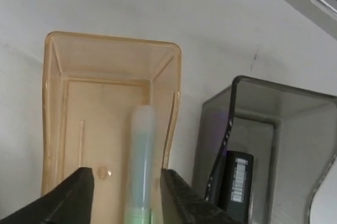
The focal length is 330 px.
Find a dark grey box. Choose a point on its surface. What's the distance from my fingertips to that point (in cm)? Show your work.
Where the fingertips would meet: at (125, 174), depth ~ 14.9 cm
Dark grey box: at (304, 126), depth ~ 24.2 cm
Ahead = object depth - fingertip depth = 24.2 - 14.9 = 9.3 cm
Right of the fingertips ~ 12.9 cm
Down from the fingertips ~ -2.6 cm
Distance = sqrt(ahead**2 + right**2 + down**2) = sqrt(9.3**2 + 12.9**2 + (-2.6)**2) = 16.1 cm
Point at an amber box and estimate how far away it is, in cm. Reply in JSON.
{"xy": [60, 101], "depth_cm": 24.5}
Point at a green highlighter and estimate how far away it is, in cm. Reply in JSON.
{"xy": [140, 143], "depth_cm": 25.2}
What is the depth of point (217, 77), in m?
0.271
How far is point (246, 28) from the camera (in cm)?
28.0
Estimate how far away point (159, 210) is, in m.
0.239
